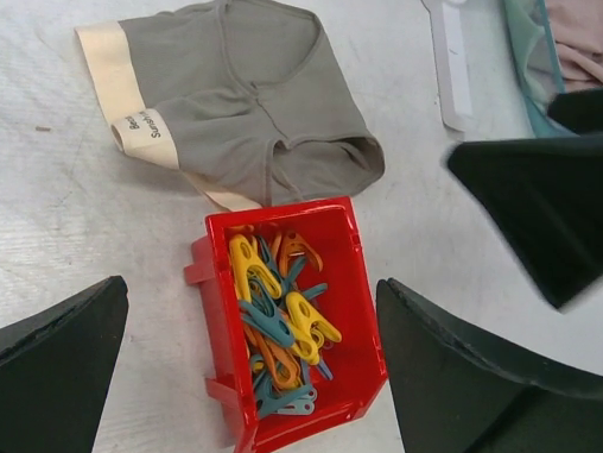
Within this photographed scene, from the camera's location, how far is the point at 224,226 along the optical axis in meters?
0.312

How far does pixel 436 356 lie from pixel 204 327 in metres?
0.298

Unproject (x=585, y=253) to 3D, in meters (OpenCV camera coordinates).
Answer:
(0.100, 0.010, 0.171)

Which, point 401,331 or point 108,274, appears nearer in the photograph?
point 401,331

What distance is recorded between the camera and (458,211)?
1.768 feet

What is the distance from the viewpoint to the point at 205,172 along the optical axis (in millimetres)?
349

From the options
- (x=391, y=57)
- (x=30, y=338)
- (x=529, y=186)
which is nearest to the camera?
(x=30, y=338)

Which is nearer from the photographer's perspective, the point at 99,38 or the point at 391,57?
the point at 99,38

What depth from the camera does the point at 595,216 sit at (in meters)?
0.169

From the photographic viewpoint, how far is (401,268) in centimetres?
48.3

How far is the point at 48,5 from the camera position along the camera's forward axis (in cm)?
35.7

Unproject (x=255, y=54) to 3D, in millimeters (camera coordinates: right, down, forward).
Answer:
(-44, -164, 444)

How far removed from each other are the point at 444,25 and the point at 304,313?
39.3cm

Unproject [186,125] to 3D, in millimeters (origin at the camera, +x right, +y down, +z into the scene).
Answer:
(-86, -76, 347)

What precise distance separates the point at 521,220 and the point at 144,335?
0.274m

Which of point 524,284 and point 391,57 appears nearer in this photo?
point 391,57

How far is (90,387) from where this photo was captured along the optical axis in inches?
4.48

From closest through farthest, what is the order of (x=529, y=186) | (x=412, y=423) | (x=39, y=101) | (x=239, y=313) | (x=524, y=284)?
(x=412, y=423), (x=529, y=186), (x=239, y=313), (x=39, y=101), (x=524, y=284)

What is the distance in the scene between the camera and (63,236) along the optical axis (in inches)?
13.09

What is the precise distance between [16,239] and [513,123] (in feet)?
1.901

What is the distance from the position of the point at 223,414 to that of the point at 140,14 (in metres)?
0.343

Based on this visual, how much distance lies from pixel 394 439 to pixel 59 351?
0.409m

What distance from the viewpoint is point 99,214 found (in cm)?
34.8
